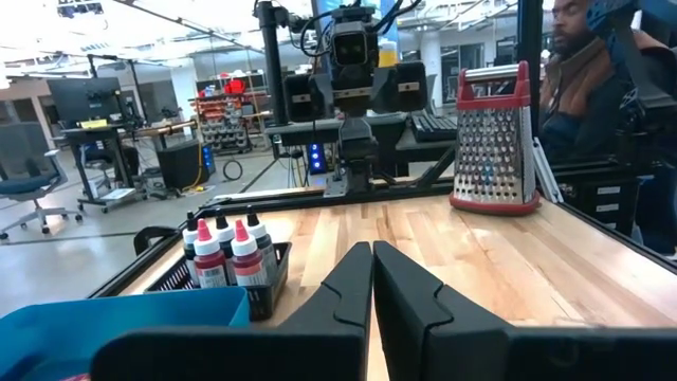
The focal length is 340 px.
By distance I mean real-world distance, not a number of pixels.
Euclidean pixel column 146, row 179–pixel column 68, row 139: 1.08m
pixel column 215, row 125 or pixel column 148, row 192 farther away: pixel column 215, row 125
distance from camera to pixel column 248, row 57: 5.08m
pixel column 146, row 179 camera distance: 4.77m
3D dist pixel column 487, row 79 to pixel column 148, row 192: 4.89m
